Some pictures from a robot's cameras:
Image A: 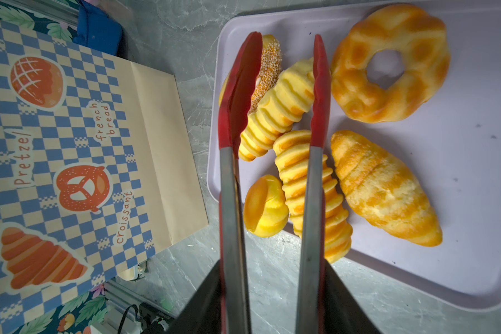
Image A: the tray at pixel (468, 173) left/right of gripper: Right.
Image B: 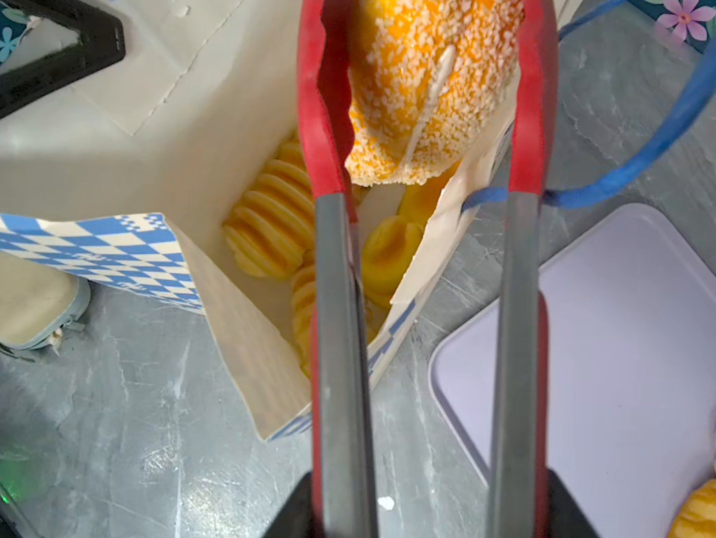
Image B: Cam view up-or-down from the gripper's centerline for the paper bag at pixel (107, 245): Up.
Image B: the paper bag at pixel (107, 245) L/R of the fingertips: Left.
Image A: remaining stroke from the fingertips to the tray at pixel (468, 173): 9.4 cm.
